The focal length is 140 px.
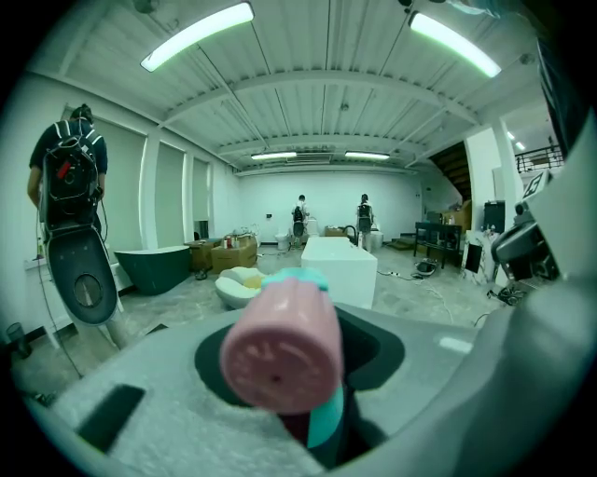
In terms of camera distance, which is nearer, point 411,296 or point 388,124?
point 411,296

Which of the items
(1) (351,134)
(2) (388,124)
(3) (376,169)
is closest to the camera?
(2) (388,124)

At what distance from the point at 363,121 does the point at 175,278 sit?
449.7 centimetres

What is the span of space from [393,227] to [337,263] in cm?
441.8

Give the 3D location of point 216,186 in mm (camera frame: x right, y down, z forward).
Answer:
(-2307, -1402, 3541)

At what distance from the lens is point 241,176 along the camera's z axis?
15.460ft

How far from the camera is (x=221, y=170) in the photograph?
368.9cm

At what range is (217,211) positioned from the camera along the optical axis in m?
3.663

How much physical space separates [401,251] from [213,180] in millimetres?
5685

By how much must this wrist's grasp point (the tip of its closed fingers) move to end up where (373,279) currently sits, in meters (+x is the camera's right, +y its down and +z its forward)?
(0.739, 0.375, 1.170)

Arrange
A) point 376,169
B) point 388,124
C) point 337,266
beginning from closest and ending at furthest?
point 337,266
point 388,124
point 376,169

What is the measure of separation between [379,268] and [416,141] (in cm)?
342.0

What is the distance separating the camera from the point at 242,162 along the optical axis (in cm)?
427.3

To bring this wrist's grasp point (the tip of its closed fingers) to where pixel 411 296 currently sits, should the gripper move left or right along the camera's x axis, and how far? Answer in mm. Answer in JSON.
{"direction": "right", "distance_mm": 1421}

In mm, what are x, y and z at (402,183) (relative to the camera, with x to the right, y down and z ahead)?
(3739, -1892, 4245)

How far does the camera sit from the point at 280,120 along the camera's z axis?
7.771ft

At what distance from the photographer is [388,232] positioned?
4.539 m

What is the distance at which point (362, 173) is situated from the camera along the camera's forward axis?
4346 millimetres

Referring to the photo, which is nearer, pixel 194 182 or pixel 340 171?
pixel 194 182

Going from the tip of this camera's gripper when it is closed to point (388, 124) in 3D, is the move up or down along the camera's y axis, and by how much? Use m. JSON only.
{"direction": "up", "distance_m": 2.421}

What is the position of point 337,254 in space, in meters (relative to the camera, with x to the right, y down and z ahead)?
(0.415, 0.200, 1.482)

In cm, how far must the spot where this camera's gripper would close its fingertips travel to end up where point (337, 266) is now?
128.9

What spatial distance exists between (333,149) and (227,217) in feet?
12.416

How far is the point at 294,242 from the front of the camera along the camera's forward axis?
14.726 ft

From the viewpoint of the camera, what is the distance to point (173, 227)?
2313 millimetres

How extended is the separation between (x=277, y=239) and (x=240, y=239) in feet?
5.534

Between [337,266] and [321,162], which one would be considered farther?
[321,162]
